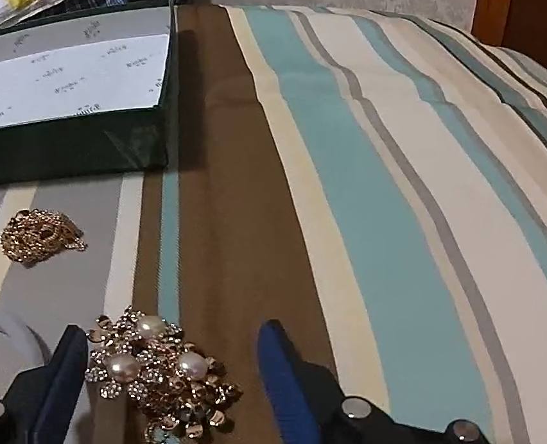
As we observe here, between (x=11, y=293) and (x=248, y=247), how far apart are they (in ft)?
0.317

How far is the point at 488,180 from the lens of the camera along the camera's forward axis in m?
0.204

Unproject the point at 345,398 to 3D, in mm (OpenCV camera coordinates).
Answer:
(17, 38, 80)

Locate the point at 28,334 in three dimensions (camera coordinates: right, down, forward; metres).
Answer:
(-0.084, 0.040, 0.115)

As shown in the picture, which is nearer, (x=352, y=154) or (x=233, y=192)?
(x=233, y=192)

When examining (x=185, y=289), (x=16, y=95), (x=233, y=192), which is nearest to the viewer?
(x=185, y=289)

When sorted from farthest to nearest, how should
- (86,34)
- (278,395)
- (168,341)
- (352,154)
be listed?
1. (86,34)
2. (352,154)
3. (168,341)
4. (278,395)

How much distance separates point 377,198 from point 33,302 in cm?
15.5

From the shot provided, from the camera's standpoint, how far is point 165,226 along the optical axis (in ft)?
0.521

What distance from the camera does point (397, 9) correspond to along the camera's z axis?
0.704m

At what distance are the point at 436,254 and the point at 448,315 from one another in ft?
0.099

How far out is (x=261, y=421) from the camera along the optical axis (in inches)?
4.24

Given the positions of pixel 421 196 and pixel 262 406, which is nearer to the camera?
pixel 262 406

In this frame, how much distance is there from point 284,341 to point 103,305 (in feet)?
0.228

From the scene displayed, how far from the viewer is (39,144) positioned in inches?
6.20

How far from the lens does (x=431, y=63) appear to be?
0.315m

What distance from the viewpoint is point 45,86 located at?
249 mm

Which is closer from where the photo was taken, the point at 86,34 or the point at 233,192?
the point at 233,192

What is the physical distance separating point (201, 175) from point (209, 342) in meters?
0.086

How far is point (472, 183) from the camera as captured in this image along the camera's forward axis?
0.199 meters

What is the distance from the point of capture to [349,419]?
73 millimetres

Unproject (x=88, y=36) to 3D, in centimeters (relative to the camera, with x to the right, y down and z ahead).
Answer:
(-15.9, -17.4, 30.4)

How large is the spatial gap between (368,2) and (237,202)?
2.476 feet
